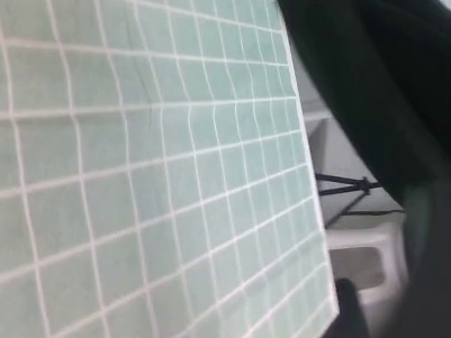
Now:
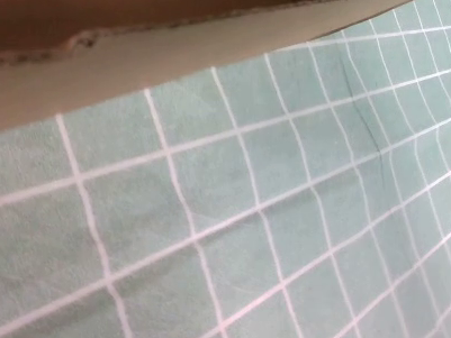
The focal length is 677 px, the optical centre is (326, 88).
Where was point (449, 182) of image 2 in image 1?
[217, 155]
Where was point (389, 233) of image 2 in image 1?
[147, 180]
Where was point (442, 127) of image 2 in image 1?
[220, 106]
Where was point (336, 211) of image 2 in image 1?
[95, 145]
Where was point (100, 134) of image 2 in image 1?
out of view
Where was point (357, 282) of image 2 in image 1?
[104, 213]
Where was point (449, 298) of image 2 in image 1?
[197, 253]
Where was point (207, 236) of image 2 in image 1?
out of view
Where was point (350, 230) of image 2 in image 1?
[106, 166]
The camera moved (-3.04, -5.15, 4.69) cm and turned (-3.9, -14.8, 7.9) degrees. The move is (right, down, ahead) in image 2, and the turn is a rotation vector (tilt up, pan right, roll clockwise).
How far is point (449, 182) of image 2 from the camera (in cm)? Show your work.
In image 1: (217, 155)
Lens distortion: small
With the camera's turn undone = (217, 155) rotated by (3.9, 14.8, -7.9) degrees = (400, 110)
Disparity in y = 110 - 182 = -72 px
Pixels from centre = 110 - 88 = 22 px
Depth = (focal length · move down - pixels from centre · move ahead) / disparity = (677 · (-5.15) - 22 · 4.69) / (-72) = (-3486.55 - 103.18) / (-72) = -3589.73 / (-72) = 49.9 cm
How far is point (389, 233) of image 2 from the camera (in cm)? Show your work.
In image 1: (147, 180)
Lens distortion: small
With the camera's turn undone = (147, 180) rotated by (3.9, 14.8, -7.9) degrees = (337, 142)
Disparity in y = 142 - 233 = -91 px
Pixels from centre = 142 - 88 = 54 px
Depth = (focal length · move down - pixels from centre · move ahead) / disparity = (677 · (-5.15) - 54 · 4.69) / (-91) = (-3486.55 - 253.26) / (-91) = -3739.81 / (-91) = 41.1 cm
